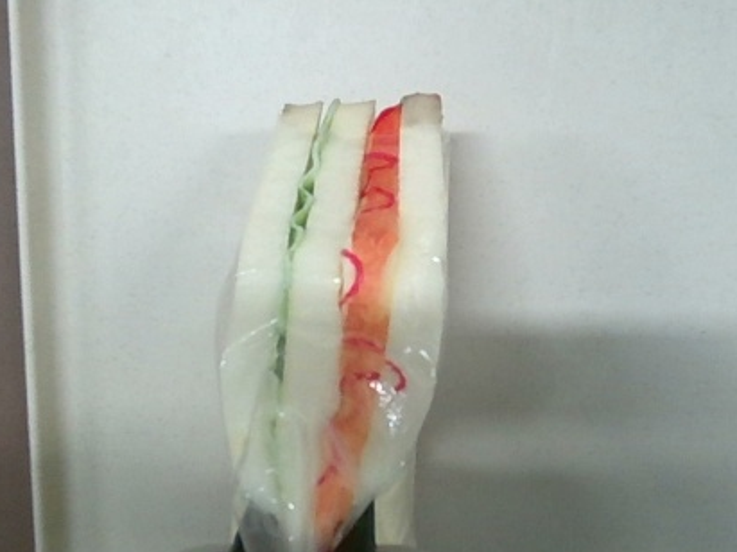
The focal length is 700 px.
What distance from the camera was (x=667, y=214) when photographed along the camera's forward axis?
22.7 centimetres

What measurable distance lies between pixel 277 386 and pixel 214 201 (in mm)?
106

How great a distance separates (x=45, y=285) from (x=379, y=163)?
0.439 feet

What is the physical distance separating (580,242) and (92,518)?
0.20m

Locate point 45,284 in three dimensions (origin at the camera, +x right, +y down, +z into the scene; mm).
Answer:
(-112, 3, 240)

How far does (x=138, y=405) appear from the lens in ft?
0.80

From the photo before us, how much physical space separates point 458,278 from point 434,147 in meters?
0.06

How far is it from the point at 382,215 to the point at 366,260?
14mm

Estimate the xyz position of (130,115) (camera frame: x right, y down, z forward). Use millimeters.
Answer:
(-80, -54, 234)

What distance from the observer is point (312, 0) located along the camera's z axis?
8.92 inches

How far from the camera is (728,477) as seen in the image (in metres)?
0.23

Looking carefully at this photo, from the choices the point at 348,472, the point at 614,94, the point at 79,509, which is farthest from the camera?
the point at 79,509

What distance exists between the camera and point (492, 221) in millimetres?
230

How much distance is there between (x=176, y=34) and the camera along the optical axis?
230mm

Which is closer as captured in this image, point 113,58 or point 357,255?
point 357,255

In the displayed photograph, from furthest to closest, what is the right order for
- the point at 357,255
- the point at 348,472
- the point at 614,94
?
the point at 614,94
the point at 357,255
the point at 348,472

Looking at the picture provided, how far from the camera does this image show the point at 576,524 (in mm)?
239

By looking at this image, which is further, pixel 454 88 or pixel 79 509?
pixel 79 509

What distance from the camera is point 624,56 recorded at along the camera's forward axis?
223 mm

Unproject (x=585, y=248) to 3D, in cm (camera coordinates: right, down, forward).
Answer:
(7.1, -0.9, 22.9)

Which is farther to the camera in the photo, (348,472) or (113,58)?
(113,58)

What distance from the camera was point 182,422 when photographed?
9.59 inches

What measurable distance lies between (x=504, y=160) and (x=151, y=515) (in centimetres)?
17.5
